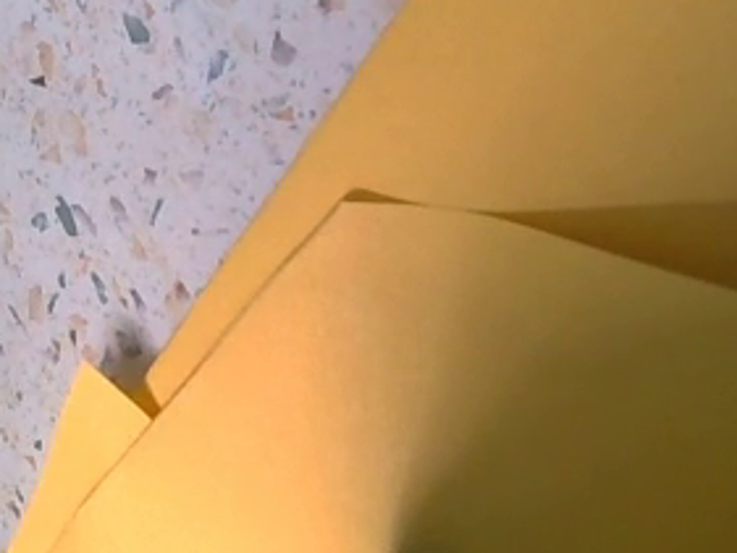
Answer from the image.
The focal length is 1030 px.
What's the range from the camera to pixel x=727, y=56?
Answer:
It's 6.5 cm away.
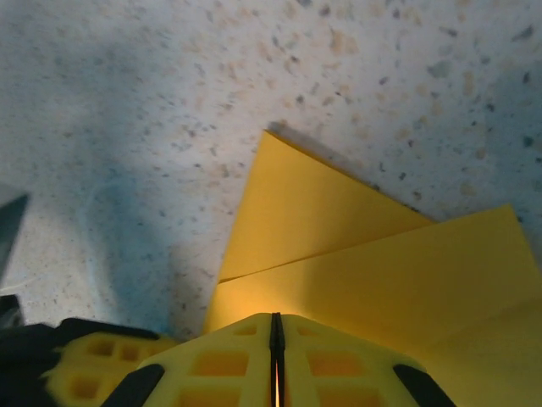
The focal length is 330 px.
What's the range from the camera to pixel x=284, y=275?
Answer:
It's 10.5 cm away.
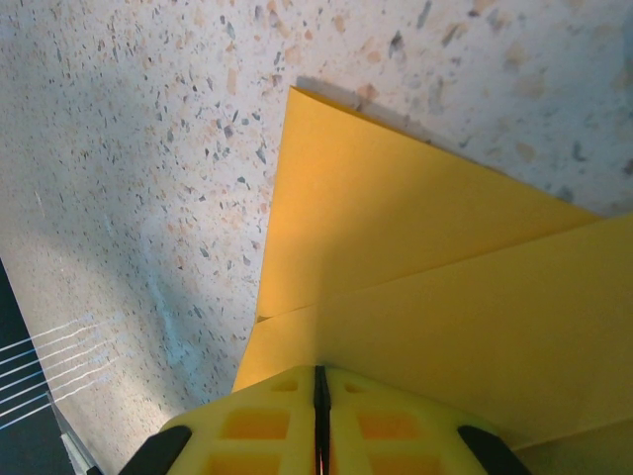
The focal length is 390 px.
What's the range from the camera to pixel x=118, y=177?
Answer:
It's 14.7 cm away.
